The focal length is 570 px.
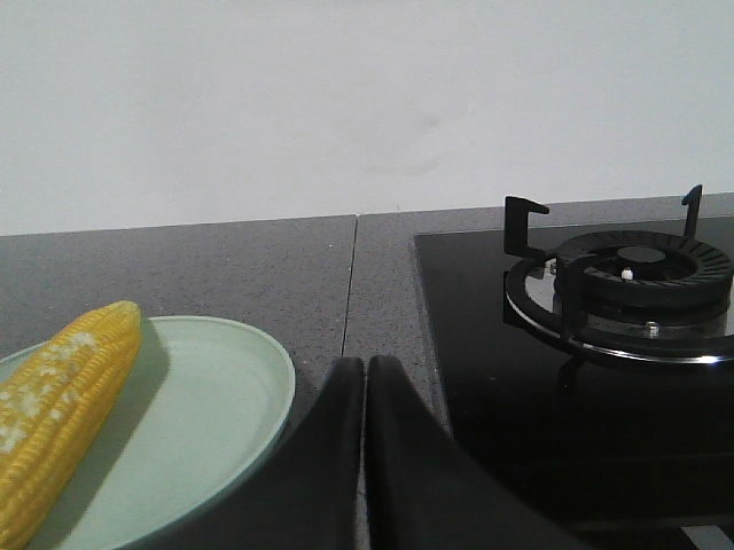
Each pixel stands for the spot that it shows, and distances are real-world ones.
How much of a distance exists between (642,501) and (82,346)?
0.281 meters

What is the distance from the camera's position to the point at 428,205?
0.671 m

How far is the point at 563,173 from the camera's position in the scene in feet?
2.149

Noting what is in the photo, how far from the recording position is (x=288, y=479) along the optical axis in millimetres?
71

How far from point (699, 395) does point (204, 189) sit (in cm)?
53.9

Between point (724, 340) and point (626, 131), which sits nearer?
point (724, 340)

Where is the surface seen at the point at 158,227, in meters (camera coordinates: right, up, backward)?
(-0.246, 0.038, -0.675)

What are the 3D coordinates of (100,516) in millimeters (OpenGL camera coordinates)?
(-117, -113, -253)

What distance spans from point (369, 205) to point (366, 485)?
587 mm

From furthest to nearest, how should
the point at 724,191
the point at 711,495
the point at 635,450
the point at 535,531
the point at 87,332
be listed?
1. the point at 724,191
2. the point at 87,332
3. the point at 635,450
4. the point at 711,495
5. the point at 535,531

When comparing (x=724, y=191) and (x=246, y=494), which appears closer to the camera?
(x=246, y=494)

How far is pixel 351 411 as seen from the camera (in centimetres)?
9.1

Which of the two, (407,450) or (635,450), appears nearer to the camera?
(407,450)

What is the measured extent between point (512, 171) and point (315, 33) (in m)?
0.266

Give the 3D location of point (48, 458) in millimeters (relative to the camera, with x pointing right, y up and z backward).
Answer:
(-137, -86, -247)

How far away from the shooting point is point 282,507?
0.064 m

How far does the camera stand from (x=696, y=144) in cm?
64.0

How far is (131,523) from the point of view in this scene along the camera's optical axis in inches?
9.68

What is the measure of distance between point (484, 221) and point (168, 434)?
1.364ft

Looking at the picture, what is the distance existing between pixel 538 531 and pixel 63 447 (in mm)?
254

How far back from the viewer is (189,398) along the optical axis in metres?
0.330

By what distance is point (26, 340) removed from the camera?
431mm

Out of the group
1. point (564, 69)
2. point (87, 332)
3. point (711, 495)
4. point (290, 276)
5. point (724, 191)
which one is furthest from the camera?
point (724, 191)
